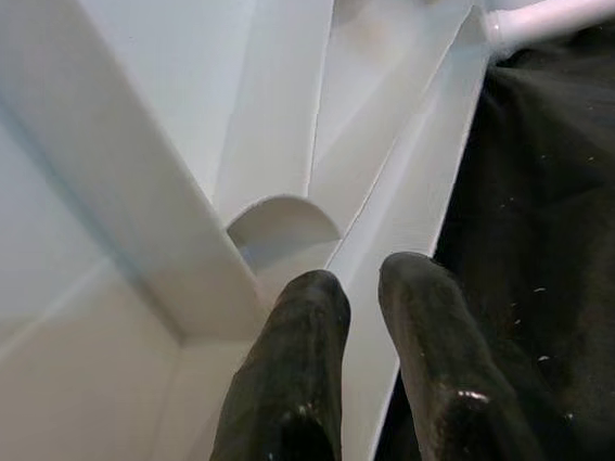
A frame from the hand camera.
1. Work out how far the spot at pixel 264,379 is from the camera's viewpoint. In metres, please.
Estimated at 0.063 m.
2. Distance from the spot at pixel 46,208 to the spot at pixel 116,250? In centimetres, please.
~1.9 cm
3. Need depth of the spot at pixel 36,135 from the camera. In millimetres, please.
That's 102 mm.
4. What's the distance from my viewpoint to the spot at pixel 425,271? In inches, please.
Looks like 3.2 in.
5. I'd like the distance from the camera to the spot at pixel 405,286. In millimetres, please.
The spot at pixel 405,286 sits about 78 mm away.
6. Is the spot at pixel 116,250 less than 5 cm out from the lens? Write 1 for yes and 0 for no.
0
